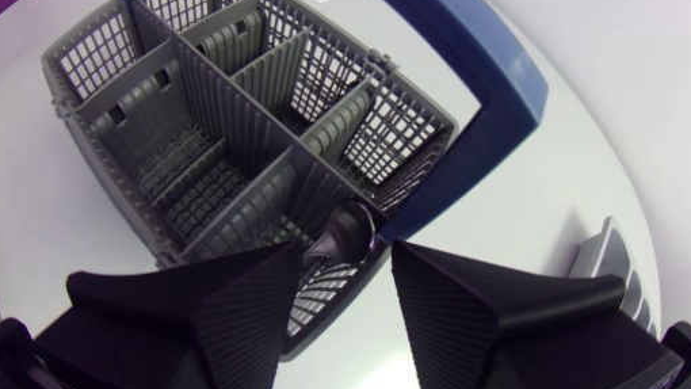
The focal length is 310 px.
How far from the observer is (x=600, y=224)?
0.358 m

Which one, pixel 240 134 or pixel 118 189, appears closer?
pixel 118 189

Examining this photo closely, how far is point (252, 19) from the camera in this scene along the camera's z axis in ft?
0.590

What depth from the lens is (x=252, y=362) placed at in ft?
0.257

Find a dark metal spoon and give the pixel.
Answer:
(351,228)

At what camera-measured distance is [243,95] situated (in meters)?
0.144

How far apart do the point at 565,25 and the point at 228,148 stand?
61.0 cm

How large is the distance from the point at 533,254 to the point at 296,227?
0.258m

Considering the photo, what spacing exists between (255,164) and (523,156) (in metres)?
0.321

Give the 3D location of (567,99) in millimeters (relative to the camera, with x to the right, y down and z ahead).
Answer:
(408, -164, 440)

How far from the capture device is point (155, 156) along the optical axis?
7.60 inches

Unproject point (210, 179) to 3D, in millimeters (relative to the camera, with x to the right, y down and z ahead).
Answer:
(-99, -9, 212)

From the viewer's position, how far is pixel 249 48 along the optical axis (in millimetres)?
197

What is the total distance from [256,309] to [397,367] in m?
0.190

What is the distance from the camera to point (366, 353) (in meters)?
0.219

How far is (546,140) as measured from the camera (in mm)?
372

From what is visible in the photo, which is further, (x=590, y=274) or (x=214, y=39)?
(x=590, y=274)

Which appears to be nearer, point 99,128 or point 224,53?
point 99,128
